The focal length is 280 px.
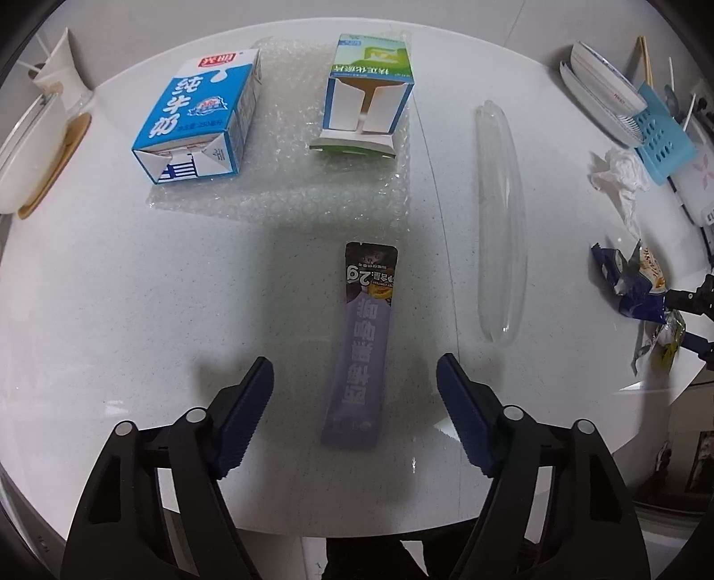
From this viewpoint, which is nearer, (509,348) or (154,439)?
(154,439)

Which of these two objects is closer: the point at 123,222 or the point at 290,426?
the point at 290,426

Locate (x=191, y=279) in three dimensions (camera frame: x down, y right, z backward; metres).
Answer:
(-0.008, -0.094, -0.139)

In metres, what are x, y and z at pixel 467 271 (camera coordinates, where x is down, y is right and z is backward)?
(-0.012, 0.065, -0.148)

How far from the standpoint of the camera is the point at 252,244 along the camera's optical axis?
0.478ft

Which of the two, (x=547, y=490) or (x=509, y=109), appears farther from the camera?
(x=509, y=109)

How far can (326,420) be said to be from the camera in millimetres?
122

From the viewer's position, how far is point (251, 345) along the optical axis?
132 mm

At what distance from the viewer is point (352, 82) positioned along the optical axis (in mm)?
121

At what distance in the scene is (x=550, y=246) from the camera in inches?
6.21

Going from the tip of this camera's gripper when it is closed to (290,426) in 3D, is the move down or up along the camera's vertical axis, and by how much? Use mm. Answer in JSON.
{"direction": "down", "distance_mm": 32}

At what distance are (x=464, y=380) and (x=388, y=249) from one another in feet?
0.26

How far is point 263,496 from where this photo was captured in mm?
111

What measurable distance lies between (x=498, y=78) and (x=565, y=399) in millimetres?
340

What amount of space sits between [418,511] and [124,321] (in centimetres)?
21.0

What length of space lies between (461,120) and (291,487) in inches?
11.14

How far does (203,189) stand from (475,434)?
0.20 metres

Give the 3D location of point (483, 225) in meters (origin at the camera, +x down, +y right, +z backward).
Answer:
(-0.043, 0.082, -0.157)

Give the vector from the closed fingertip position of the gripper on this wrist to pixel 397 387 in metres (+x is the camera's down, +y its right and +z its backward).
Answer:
(0.012, 0.022, 0.000)

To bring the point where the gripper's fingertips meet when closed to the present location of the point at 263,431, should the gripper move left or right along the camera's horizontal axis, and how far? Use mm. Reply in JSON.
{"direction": "left", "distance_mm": 46}

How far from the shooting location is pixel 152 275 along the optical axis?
13.8cm

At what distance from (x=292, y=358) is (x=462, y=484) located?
4.67 inches

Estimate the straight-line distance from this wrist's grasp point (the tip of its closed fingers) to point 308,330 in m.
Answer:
0.03

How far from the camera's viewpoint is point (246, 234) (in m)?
0.15

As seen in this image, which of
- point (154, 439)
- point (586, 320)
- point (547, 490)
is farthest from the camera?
point (586, 320)

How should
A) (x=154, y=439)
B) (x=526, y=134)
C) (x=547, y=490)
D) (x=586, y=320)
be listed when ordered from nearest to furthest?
(x=154, y=439) → (x=547, y=490) → (x=586, y=320) → (x=526, y=134)

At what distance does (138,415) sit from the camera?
11.6cm
